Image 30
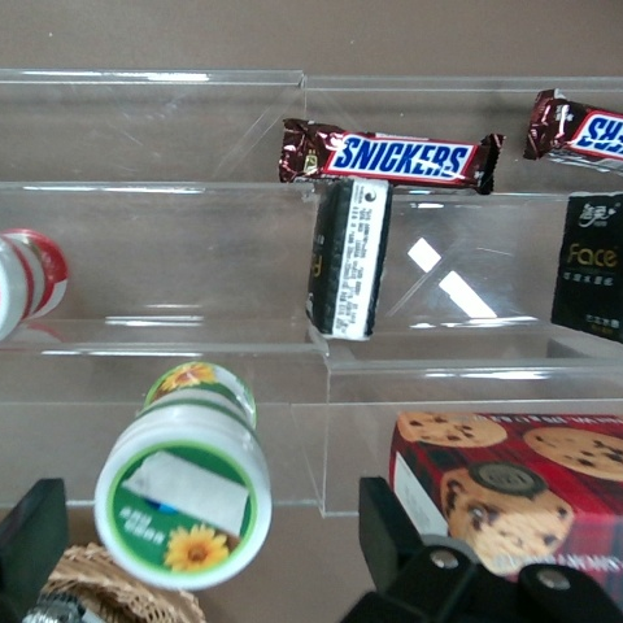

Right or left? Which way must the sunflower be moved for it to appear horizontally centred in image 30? right
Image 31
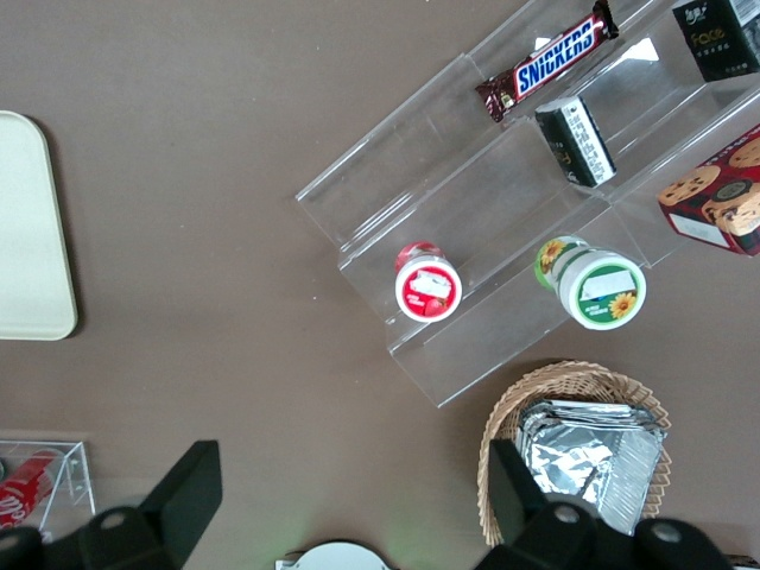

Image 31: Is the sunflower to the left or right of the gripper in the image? right
